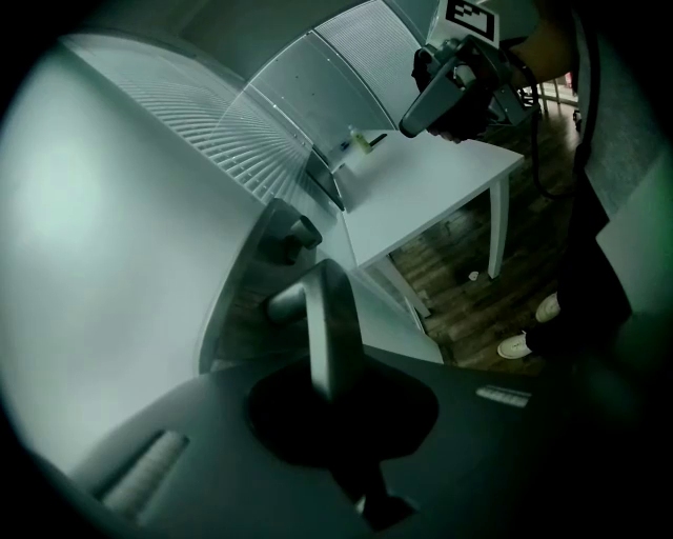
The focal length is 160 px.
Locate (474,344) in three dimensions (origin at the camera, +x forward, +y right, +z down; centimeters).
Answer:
(61.7, 71.3, 40.9)

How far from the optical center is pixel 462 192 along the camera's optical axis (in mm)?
322

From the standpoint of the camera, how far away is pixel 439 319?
0.82m

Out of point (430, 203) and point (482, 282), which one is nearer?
point (430, 203)

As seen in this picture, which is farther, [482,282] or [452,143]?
[482,282]

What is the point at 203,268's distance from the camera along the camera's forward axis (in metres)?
0.13

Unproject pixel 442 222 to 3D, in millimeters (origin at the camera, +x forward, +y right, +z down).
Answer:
(1109, 839, -349)

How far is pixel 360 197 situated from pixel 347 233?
192mm

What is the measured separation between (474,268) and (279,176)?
1122mm

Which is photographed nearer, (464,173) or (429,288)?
(464,173)

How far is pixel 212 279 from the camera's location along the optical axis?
0.14m

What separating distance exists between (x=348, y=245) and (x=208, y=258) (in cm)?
42.1

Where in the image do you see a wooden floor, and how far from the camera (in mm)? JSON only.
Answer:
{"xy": [463, 263], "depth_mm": 863}

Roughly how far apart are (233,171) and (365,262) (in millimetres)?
385

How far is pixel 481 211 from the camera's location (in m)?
0.91

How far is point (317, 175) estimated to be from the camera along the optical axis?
1.901 ft

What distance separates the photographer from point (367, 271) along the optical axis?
0.47m

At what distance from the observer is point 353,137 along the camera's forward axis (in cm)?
84.5
